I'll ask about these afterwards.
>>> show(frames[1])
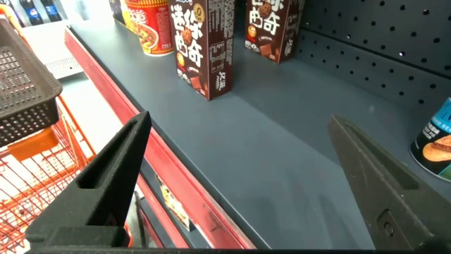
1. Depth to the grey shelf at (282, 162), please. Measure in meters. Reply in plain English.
I'd say 0.265 m.
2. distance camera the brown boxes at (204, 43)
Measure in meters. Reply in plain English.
0.286 m.
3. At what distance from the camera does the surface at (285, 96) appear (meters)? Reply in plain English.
0.350 m or so.
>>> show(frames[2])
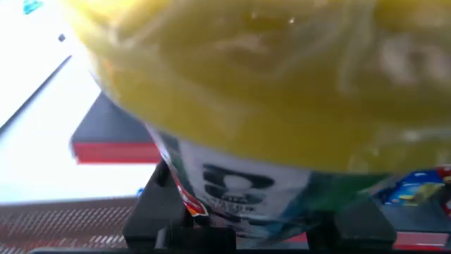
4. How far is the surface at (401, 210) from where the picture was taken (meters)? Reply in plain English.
Roughly 0.700 m.
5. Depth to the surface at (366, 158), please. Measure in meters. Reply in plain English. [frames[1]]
Looks like 0.090 m.
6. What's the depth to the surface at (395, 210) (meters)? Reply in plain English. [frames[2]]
Estimated at 0.703 m.
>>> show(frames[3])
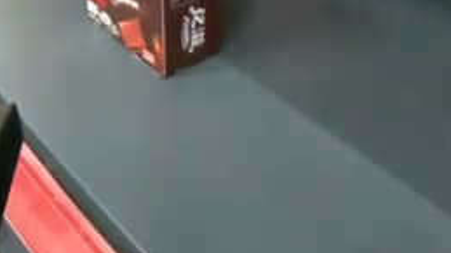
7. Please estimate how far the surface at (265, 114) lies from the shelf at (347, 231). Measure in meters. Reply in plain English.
Roughly 0.086 m.
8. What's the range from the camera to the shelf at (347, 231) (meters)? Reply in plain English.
About 0.266 m from the camera.
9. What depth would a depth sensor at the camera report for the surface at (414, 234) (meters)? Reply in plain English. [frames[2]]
I'd estimate 0.664 m.
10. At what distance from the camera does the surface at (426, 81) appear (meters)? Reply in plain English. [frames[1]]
Roughly 0.307 m.
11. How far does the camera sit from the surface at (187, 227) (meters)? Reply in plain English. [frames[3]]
0.267 m, roughly.
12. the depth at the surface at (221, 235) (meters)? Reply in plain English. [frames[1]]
0.225 m, roughly.
